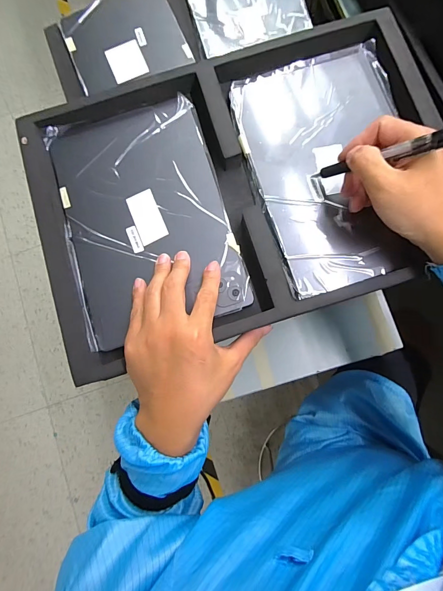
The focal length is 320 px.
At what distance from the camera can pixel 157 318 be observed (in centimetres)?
29.2

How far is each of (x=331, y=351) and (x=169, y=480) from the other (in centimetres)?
34.2

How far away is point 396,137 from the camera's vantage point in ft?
0.890

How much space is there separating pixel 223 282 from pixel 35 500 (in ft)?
3.792

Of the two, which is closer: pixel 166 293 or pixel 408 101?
pixel 166 293

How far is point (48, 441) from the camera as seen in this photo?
1.103 metres

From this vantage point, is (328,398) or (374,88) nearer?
(374,88)

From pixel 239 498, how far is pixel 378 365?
0.421 meters

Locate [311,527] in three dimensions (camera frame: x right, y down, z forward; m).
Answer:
(0.081, 0.207, 0.281)

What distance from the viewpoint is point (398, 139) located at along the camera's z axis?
27.1cm

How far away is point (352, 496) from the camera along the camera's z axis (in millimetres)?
326

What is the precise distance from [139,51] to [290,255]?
16.08 inches

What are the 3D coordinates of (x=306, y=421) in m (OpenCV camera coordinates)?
(0.163, 0.239, 0.600)

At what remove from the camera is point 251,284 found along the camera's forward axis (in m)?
0.335

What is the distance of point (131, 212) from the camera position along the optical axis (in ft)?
1.163

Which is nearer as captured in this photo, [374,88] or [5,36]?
[374,88]

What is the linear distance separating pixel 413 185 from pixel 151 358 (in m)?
0.261

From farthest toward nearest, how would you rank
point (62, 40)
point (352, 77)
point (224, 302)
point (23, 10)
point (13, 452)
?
point (23, 10), point (13, 452), point (62, 40), point (352, 77), point (224, 302)

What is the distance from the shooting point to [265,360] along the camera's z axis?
53.2 centimetres

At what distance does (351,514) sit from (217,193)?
13.50 inches

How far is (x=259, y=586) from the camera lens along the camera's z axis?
0.750 ft

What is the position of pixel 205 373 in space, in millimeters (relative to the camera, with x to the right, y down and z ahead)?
(-13, 69, 283)

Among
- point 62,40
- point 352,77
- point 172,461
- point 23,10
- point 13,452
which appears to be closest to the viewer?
point 172,461
